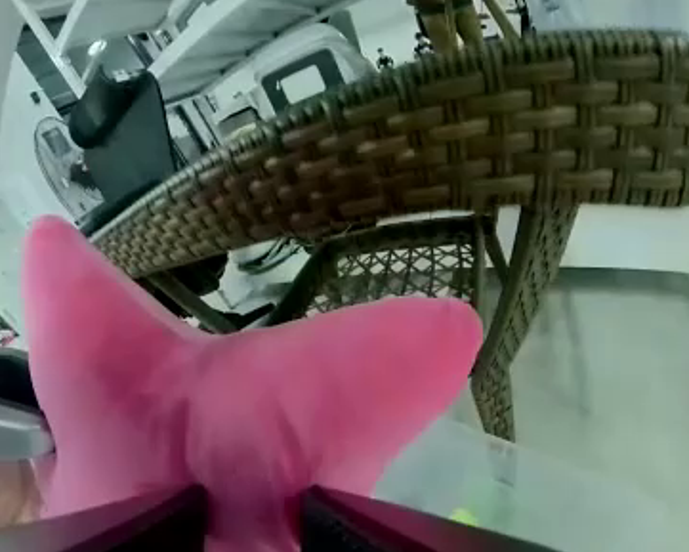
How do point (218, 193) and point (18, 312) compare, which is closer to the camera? Point (218, 193).
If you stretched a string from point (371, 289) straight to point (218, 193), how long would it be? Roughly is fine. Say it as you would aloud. Forty-six centimetres.
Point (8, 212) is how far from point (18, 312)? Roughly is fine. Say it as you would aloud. One hundred seventeen centimetres.
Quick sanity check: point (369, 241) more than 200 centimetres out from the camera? No.
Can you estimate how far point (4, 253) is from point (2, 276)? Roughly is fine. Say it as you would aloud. Twenty-seven centimetres.
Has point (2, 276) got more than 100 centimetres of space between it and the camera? Yes.
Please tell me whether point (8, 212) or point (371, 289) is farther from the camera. Point (8, 212).
